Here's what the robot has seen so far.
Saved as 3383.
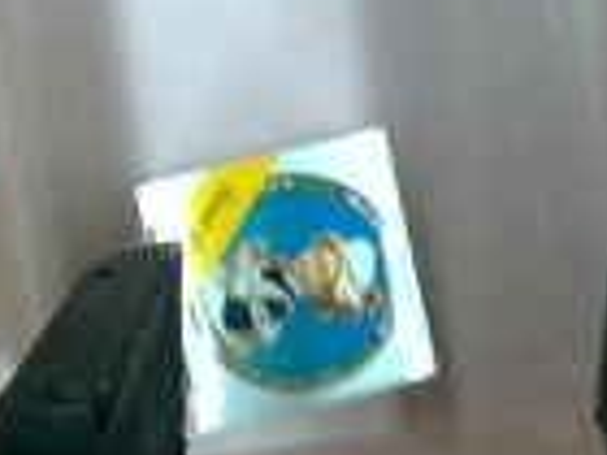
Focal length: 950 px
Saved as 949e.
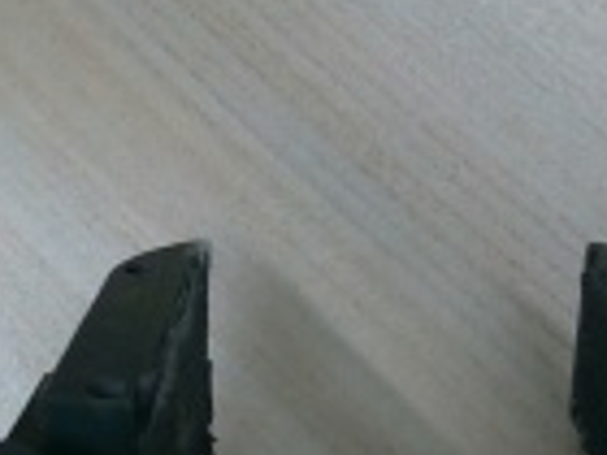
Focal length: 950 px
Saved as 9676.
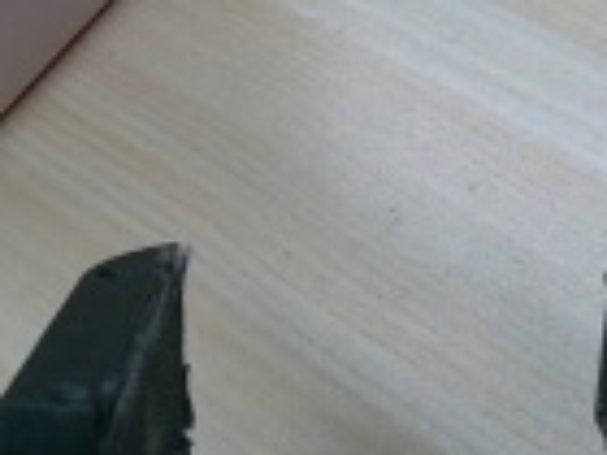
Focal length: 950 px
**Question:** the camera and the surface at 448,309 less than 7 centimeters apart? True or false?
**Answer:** False

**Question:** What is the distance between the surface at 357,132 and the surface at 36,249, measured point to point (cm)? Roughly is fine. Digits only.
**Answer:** 6

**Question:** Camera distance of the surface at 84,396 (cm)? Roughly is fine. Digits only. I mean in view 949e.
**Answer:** 7

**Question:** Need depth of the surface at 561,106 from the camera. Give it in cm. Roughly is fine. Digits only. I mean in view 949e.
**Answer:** 12

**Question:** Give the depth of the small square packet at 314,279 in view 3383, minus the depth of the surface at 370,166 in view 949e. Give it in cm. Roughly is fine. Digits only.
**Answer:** 5

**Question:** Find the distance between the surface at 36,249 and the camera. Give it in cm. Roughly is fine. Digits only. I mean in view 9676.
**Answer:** 16

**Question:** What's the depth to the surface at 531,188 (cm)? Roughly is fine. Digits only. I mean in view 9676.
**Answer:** 15

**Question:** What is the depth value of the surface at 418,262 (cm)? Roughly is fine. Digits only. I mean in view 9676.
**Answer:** 15

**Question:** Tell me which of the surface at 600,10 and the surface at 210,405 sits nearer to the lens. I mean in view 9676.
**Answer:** surface at 210,405

